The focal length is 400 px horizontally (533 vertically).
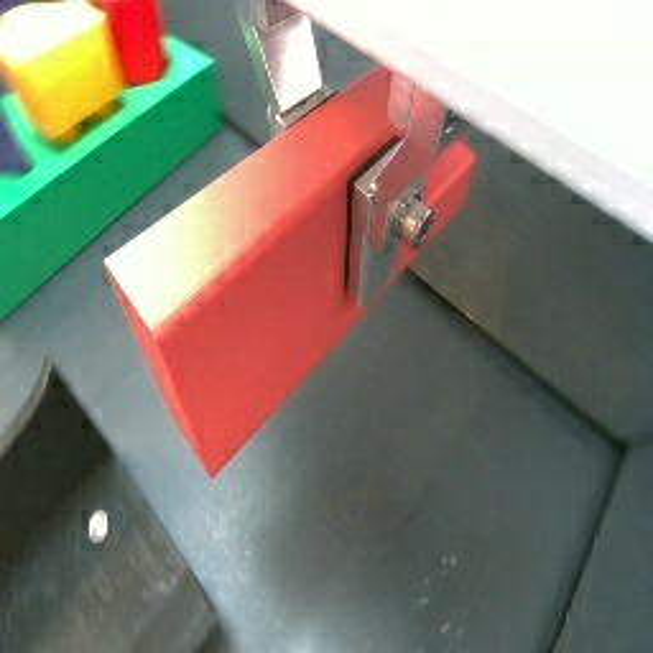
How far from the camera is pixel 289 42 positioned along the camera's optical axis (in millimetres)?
122

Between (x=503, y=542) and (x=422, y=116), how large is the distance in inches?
7.24

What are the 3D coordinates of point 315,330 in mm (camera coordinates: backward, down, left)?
(-135, 1, 1)

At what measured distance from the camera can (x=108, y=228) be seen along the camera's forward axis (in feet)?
1.052

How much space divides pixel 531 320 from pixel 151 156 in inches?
11.98

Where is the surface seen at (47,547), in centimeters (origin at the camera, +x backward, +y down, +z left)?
(-20.3, 8.5, 14.0)

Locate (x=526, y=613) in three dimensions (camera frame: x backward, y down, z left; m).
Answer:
(-0.199, 0.109, -0.105)

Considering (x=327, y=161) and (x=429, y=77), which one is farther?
(x=327, y=161)

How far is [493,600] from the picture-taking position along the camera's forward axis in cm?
20.2

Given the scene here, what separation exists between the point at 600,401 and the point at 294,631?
20.2 cm

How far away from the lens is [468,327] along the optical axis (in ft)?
0.921

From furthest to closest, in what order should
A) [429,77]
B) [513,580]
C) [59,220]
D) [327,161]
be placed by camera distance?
1. [59,220]
2. [513,580]
3. [327,161]
4. [429,77]

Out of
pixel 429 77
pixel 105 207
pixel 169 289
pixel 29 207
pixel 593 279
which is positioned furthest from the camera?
pixel 105 207

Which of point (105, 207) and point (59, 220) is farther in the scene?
point (105, 207)

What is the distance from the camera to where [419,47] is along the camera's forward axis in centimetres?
6.8

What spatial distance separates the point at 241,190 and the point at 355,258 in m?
0.040

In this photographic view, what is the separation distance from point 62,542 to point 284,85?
20.2cm

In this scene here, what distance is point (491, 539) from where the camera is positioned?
0.216 metres

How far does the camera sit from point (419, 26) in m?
0.067

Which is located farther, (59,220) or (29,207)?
(59,220)

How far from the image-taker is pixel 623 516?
0.207 m

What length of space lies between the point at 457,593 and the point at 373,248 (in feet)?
0.505

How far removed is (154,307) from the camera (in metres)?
0.088
